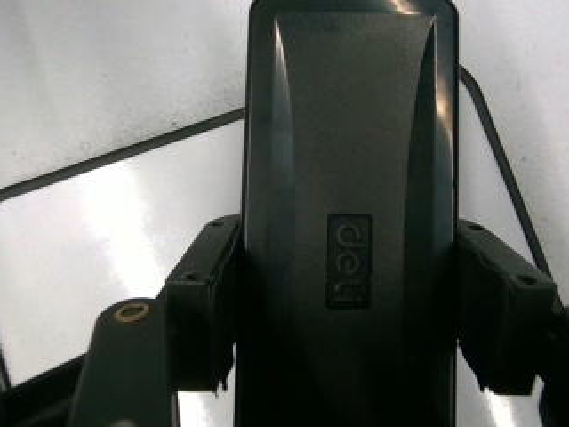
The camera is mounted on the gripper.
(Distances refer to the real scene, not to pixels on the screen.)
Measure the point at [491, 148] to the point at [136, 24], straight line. 11.7 centimeters.
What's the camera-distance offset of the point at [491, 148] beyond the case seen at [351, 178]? 4.0 centimeters.
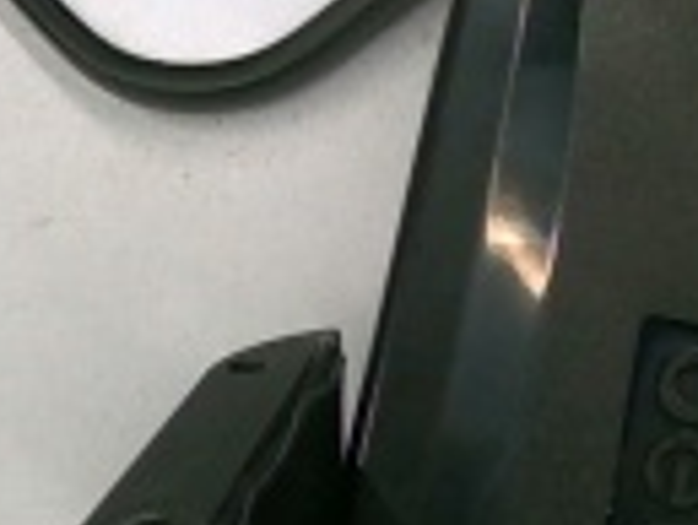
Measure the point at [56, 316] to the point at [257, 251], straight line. 2.1 centimeters.
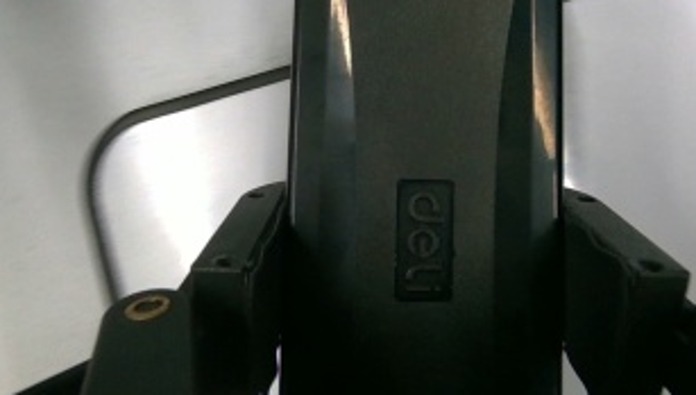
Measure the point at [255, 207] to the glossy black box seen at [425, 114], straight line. 3.2 centimeters.
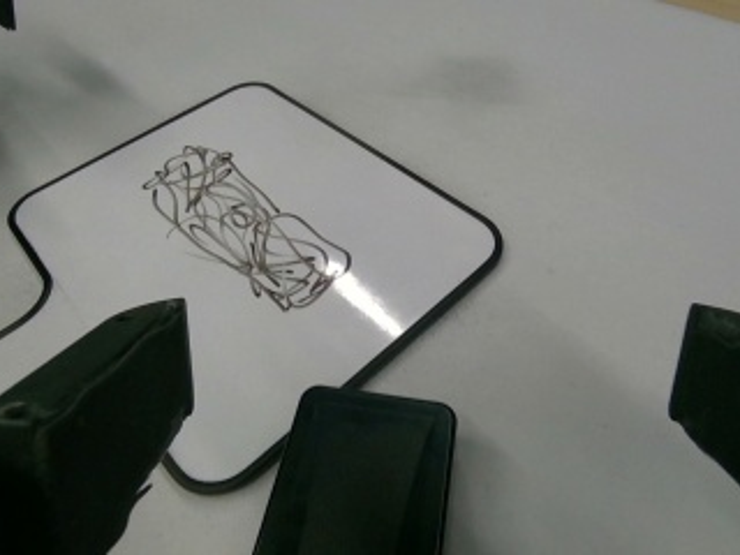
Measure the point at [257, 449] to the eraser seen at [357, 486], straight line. 4.8 centimeters.
